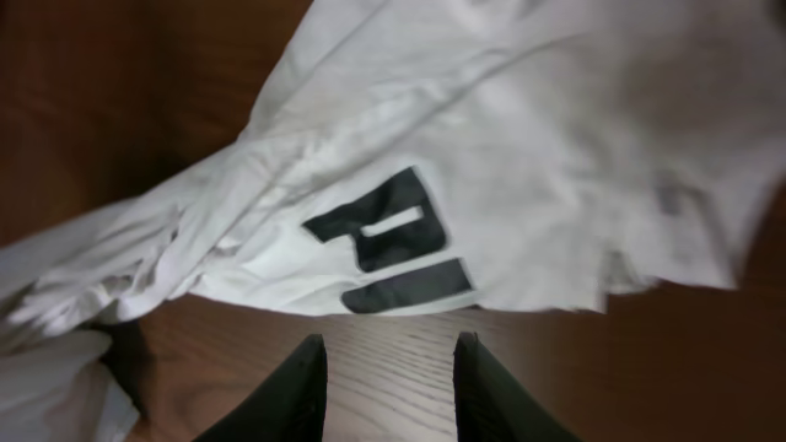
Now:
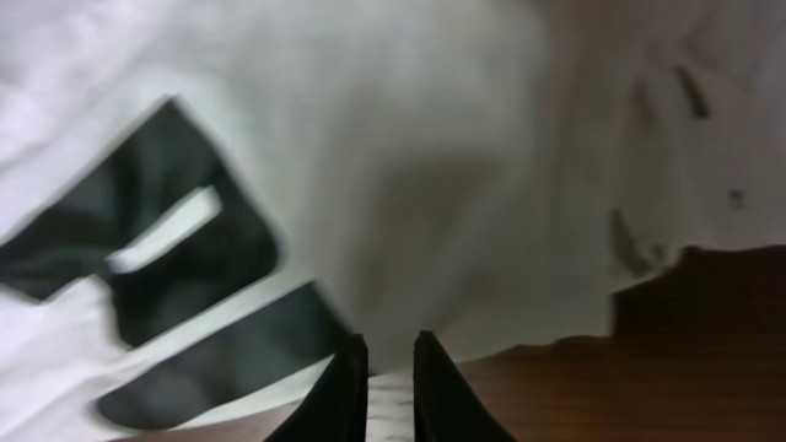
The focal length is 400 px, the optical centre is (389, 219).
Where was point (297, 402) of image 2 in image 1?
[429, 314]
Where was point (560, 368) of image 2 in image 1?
[573, 327]
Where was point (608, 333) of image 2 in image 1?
[601, 310]
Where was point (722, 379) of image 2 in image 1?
[665, 352]
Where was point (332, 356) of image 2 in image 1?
[450, 295]
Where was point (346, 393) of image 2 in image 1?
on the gripper
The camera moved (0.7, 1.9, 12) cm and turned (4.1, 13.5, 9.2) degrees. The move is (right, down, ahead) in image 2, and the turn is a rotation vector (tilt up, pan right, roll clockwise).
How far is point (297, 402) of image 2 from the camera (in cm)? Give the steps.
Same point in image 1: (429, 314)
Lens distortion: small
With the camera's turn undone = (429, 314) rotated by (-4.1, -13.5, -9.2) degrees = (352, 345)
Parallax in y = 345 - 402 = -57 px
Pixels from centre = 345 - 219 = 126 px
Depth = (focal length * move down - pixels from centre * move ahead) / parallax = (400 * 1.9 - 126 * 12) / (-57) = (760 - 1512) / (-57) = -752 / (-57) = 13.2 cm
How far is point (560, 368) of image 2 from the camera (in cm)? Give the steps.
Same point in image 1: (573, 327)
Lens distortion: small
With the camera's turn undone = (573, 327) rotated by (-4.1, -13.5, -9.2) degrees = (487, 326)
Parallax in x = 487 - 560 = -73 px
Pixels from centre = 487 - 389 = 98 px
Depth = (focal length * move right - pixels from centre * move ahead) / parallax = (400 * 0.7 - 98 * 12) / (-73) = (280 - 1176) / (-73) = -896 / (-73) = 12.3 cm
